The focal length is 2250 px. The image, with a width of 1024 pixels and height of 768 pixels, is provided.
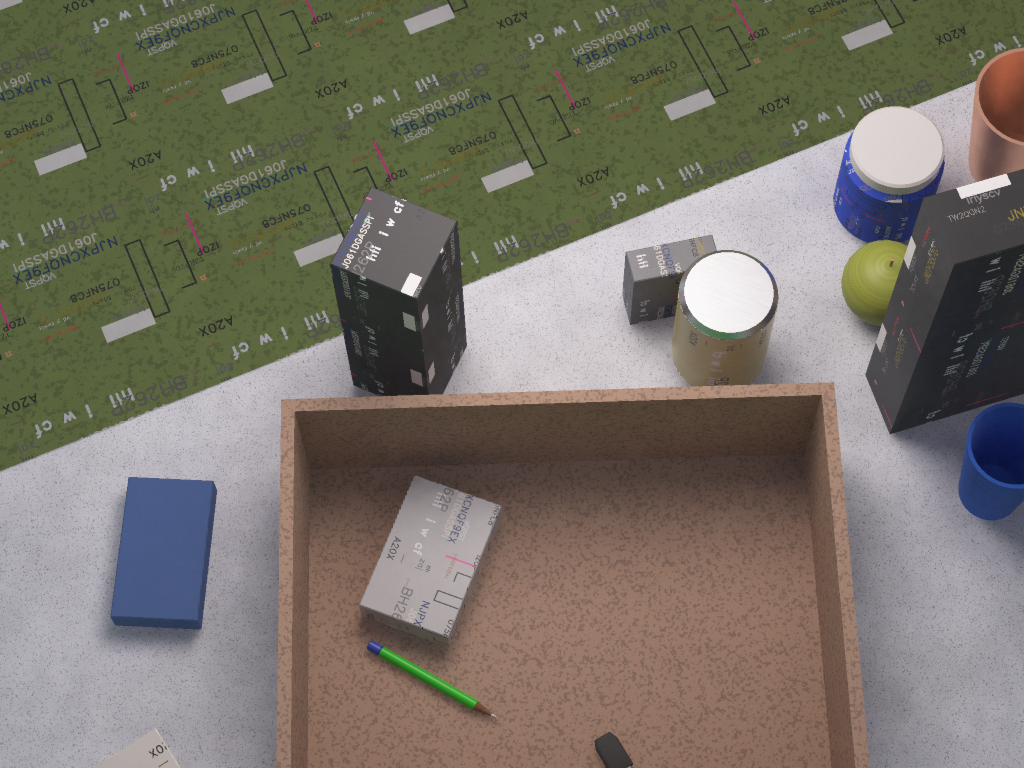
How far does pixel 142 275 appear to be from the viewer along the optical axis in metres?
2.57

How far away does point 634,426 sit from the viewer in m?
1.67

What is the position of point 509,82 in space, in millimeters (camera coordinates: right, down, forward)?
(-3, -356, 2661)

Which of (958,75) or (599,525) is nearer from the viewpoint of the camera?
(599,525)

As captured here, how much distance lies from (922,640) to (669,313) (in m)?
0.32

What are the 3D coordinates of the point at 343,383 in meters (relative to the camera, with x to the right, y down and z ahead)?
(-0.132, 0.000, 1.763)

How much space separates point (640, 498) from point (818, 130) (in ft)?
3.35

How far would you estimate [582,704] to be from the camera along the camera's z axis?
1656 millimetres

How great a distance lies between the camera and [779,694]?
1657 mm

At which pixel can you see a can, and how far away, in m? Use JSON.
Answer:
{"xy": [724, 319], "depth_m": 1.660}

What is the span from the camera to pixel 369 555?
1704mm

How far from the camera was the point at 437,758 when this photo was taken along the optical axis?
1.64m

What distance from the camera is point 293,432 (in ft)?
5.31

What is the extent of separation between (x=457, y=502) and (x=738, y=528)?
214mm

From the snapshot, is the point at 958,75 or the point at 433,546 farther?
the point at 958,75

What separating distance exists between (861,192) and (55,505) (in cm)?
66.5

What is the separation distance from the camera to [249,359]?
2524mm

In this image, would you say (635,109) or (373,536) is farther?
(635,109)

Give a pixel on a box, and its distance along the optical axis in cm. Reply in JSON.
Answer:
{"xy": [400, 297], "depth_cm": 156.3}
